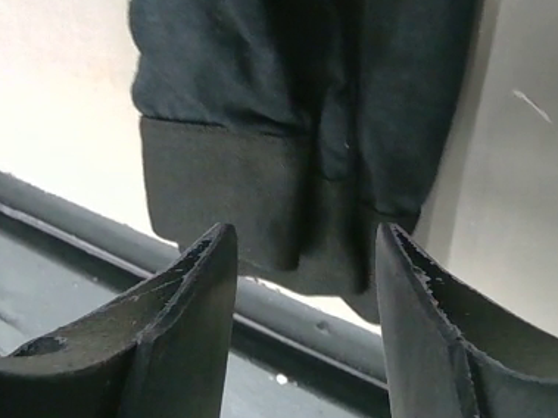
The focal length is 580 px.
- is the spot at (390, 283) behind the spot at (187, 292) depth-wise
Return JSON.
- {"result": true}
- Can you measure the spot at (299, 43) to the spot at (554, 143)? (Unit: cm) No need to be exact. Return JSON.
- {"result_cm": 7}
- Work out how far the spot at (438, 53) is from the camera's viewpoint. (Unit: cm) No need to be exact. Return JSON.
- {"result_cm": 14}
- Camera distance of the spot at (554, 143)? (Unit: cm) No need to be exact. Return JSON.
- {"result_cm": 14}
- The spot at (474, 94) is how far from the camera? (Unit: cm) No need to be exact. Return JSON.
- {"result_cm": 15}
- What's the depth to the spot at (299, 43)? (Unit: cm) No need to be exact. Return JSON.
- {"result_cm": 15}
